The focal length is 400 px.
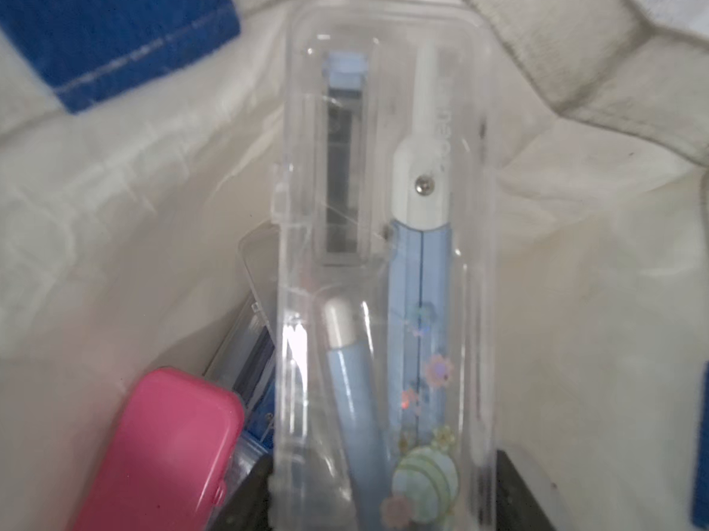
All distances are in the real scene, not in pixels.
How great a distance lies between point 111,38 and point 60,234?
0.04m

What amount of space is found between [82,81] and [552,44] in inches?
4.05

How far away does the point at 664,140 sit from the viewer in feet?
0.36

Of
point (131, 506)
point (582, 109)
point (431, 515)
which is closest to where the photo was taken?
point (431, 515)

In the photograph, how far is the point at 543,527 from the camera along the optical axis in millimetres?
71

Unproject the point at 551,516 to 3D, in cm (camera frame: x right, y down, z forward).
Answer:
(5.9, 7.0, 11.9)

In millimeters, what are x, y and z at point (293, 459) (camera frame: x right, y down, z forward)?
(-11, 34, 78)

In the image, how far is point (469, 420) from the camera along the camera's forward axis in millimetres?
81

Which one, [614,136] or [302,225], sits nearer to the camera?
[302,225]

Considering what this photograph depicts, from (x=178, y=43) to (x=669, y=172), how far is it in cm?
13.7

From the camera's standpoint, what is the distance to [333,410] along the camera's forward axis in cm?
7.8

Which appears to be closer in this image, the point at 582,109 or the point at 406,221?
the point at 406,221

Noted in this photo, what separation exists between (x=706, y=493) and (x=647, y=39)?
9.9 centimetres

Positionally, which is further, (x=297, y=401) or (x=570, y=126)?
(x=570, y=126)

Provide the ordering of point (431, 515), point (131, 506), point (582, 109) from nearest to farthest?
point (431, 515)
point (582, 109)
point (131, 506)

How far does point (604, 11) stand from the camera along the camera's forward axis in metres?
0.09

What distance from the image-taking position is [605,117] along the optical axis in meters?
0.10

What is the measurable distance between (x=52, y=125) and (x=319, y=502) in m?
0.08

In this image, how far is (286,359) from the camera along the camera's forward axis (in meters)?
0.08

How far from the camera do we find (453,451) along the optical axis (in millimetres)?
80

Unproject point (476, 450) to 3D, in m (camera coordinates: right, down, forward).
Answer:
(0.025, 0.035, 0.082)

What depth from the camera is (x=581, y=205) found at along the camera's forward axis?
14.2 centimetres
